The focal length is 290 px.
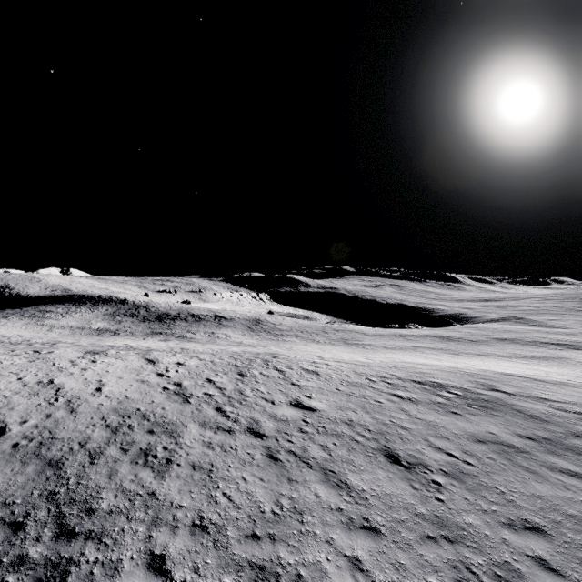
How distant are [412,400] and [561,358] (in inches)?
1418

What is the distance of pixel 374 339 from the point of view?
50.5m

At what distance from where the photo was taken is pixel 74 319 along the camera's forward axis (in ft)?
197

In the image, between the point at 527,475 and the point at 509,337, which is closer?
the point at 527,475

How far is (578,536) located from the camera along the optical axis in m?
7.07

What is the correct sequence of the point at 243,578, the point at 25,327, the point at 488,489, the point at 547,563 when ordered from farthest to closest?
the point at 25,327 → the point at 488,489 → the point at 547,563 → the point at 243,578

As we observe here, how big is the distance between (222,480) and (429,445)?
7.47 meters

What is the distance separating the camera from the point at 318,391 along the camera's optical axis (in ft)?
51.0

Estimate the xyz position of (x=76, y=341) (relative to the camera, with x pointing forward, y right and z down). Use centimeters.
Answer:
(3816, -2808, 662)

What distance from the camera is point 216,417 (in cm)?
1191

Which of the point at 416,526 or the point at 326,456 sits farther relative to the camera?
the point at 326,456

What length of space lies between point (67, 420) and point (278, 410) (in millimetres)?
8140

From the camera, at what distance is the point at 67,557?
601 centimetres

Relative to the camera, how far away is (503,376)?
21797 mm

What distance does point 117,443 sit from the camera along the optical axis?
9.88 meters

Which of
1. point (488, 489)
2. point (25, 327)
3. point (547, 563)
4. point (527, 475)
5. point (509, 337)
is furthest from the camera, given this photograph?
point (509, 337)

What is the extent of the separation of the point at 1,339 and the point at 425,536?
1990 inches

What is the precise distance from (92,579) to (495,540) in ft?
28.7

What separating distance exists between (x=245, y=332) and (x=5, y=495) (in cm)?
4745

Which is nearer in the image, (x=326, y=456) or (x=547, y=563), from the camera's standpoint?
(x=547, y=563)

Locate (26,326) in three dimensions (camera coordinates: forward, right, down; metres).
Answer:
(50.62, -45.96, 6.09)

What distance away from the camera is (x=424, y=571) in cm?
607

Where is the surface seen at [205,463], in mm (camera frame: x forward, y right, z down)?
(9102, -2659, 5390)
